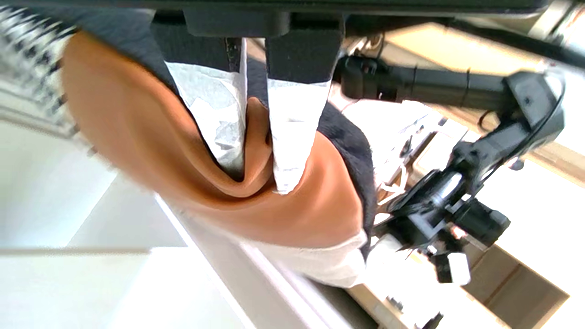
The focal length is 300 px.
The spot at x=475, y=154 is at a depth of 470 mm.
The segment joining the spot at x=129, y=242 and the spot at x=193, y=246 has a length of 243 mm.
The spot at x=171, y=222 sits 834 mm from the camera.
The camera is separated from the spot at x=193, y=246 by 769 mm.
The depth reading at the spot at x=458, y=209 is 440 mm.
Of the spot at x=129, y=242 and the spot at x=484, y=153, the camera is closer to the spot at x=484, y=153.
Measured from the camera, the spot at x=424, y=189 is 455 mm away.
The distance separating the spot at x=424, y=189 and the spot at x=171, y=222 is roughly 679 mm.
